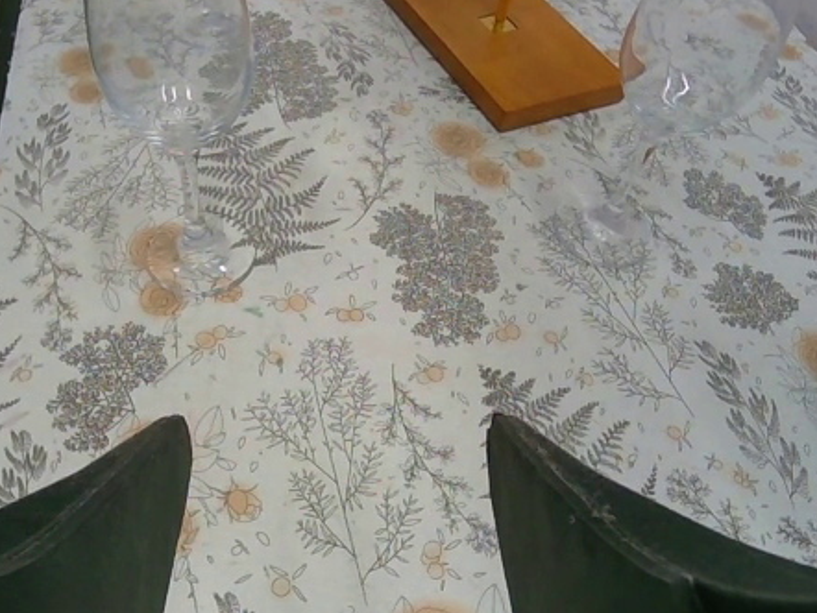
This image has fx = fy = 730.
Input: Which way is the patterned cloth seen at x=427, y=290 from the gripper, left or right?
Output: right
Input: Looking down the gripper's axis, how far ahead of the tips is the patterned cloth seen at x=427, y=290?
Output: 23.9 centimetres
